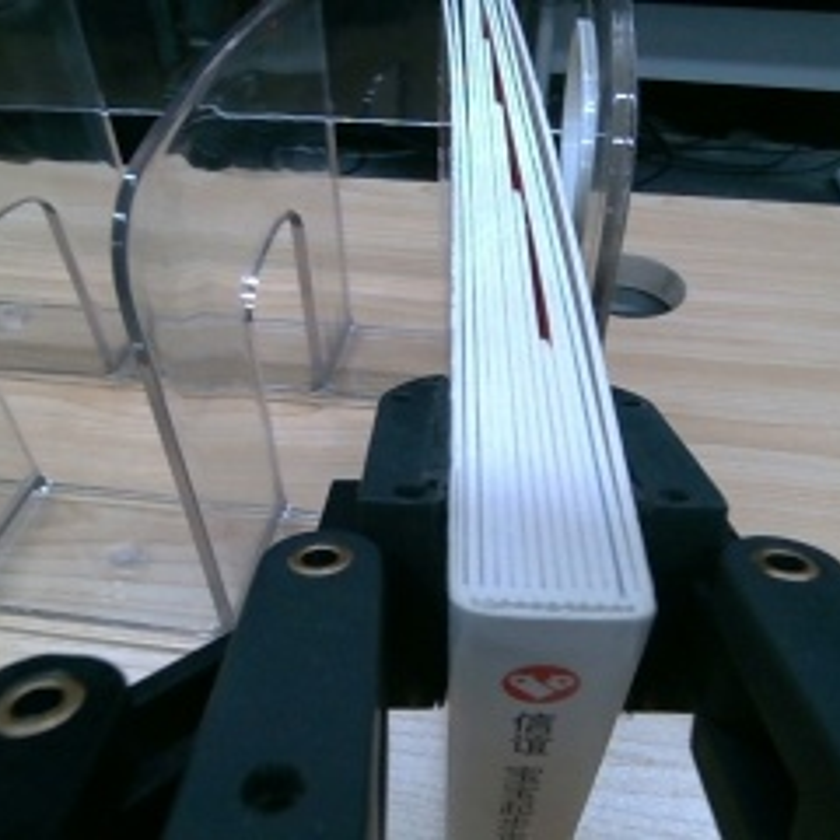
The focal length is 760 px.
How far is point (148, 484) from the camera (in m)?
0.246
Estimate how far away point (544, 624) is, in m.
0.066
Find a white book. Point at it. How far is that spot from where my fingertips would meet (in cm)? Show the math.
Where the fingertips would meet: at (507, 464), depth ≈ 11.2 cm
White book: at (547, 568), depth ≈ 6.8 cm
Ahead = object depth - fingertip depth = 6.8 - 11.2 = -4.4 cm
Right of the fingertips ≈ 0.0 cm
Down from the fingertips ≈ 0.7 cm
Total distance = √(ahead² + right² + down²) = √((-4.4)² + 0.0² + 0.7²) = 4.5 cm
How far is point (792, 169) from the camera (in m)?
1.838
